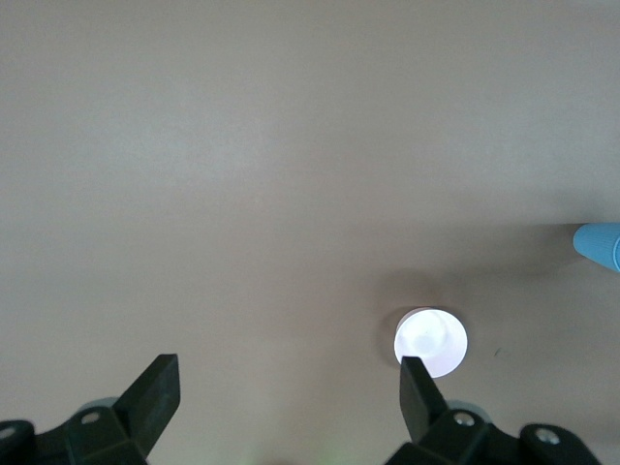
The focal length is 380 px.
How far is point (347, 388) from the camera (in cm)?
67.2
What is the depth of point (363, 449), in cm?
68.9
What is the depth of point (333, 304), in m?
0.65
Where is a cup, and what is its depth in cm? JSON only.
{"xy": [599, 243], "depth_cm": 56.0}
